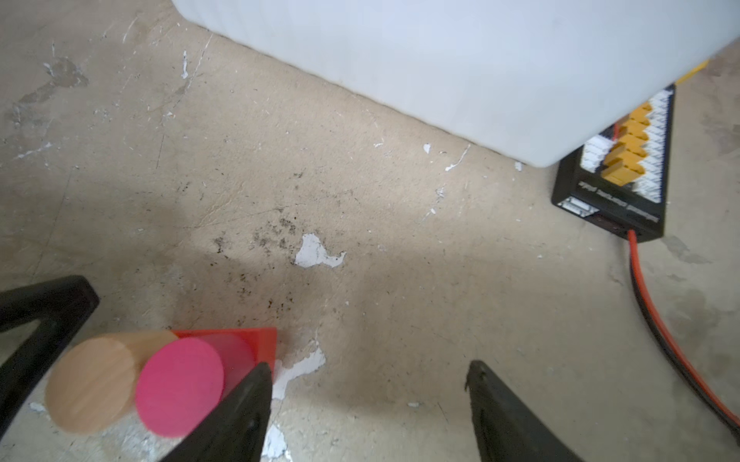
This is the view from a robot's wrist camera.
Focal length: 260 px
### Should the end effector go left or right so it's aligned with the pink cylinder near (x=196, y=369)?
left

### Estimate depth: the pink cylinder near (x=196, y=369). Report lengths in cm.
around 9.1 centimetres

